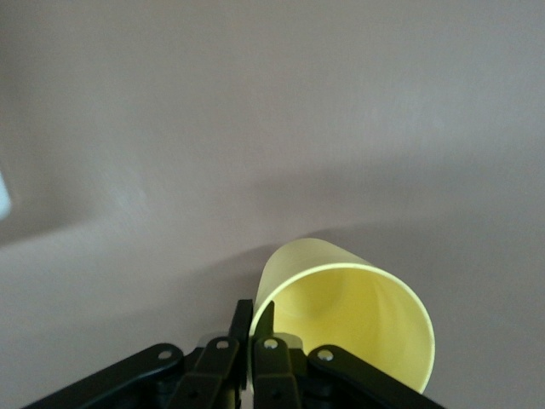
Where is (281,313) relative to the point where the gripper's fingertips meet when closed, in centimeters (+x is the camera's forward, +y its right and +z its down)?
(5.0, 1.4, 0.6)

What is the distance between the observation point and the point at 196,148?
0.744 feet

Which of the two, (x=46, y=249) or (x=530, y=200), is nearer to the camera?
(x=46, y=249)

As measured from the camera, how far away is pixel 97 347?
0.743 ft

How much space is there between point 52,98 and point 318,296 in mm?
218

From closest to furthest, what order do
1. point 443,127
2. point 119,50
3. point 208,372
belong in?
point 208,372 < point 119,50 < point 443,127

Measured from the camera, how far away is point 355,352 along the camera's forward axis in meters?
0.176

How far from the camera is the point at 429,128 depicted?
9.49 inches

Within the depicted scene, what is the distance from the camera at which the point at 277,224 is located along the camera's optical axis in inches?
9.24

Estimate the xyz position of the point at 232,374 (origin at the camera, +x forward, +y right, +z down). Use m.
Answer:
(0.106, -0.014, 0.054)

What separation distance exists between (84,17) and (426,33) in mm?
236

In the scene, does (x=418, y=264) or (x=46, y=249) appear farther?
(x=418, y=264)

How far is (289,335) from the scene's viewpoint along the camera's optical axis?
13.9cm

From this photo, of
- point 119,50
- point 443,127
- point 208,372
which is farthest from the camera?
point 443,127

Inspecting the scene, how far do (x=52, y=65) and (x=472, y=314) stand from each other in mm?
348

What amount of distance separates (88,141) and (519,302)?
0.339 metres

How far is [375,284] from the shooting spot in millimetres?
176

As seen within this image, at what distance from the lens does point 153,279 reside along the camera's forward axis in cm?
22.8

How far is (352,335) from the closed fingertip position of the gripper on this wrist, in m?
0.059

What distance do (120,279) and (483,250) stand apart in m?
0.267

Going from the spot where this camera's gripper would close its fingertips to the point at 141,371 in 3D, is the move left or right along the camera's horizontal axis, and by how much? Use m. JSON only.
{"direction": "left", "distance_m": 0.031}

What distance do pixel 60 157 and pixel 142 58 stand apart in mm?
86

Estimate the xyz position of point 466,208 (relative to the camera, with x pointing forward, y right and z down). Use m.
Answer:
(0.247, 0.144, 0.000)

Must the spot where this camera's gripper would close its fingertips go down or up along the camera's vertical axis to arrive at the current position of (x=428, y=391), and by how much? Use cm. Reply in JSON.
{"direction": "down", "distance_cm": 7.9}

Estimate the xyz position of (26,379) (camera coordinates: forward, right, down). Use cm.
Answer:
(22.3, -16.9, 11.6)

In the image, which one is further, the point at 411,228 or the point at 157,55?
the point at 411,228

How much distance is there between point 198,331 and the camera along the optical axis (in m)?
0.233
